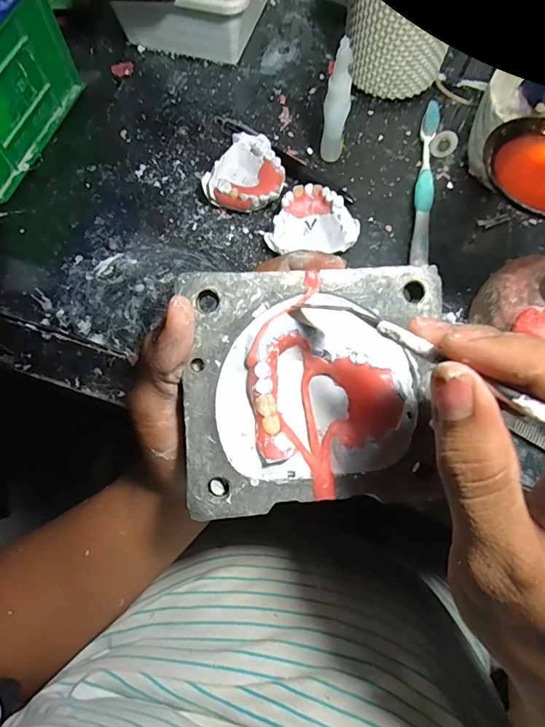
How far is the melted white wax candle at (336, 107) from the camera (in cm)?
33.1
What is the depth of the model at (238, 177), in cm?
34.5
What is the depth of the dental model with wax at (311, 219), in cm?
32.8
